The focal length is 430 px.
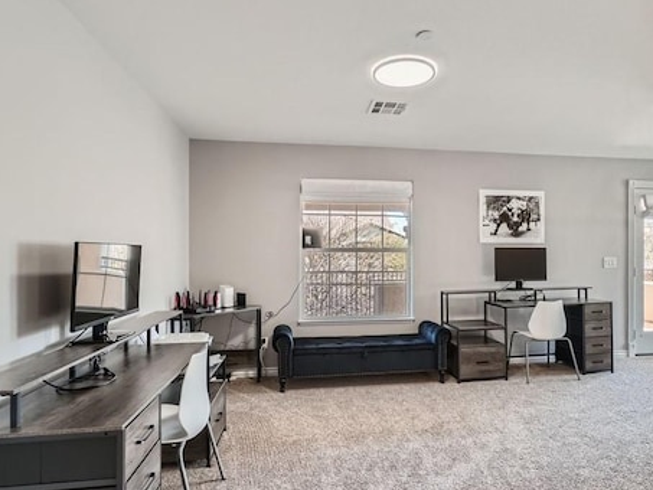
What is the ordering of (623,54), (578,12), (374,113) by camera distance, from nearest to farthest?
(578,12) → (623,54) → (374,113)

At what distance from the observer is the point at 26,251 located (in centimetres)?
196

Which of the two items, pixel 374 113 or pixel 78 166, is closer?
pixel 78 166

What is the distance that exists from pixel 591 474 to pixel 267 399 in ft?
8.59

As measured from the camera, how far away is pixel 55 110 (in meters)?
2.16

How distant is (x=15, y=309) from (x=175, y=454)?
138cm

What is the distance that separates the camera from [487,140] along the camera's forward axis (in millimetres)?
4444

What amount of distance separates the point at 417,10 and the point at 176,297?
3.16 m

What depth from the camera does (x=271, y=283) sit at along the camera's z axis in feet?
15.5

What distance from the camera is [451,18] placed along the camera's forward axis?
2.13 meters

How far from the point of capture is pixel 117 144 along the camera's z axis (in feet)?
9.31

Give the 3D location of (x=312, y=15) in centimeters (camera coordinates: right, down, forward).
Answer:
(-6, -117, 220)

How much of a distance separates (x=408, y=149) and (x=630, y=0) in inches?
117

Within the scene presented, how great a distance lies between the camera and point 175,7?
7.21ft

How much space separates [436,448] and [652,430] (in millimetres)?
1685

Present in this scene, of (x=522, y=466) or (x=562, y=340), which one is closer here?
(x=522, y=466)

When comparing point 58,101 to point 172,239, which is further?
point 172,239

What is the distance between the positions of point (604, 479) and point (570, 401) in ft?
4.63

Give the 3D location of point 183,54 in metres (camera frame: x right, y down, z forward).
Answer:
(-0.85, -1.15, 2.69)

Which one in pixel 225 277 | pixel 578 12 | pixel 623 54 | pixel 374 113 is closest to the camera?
pixel 578 12

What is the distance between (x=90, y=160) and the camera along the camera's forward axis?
2495mm

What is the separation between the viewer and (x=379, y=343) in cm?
432

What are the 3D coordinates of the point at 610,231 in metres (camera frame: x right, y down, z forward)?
(3.55, -0.17, 5.02)
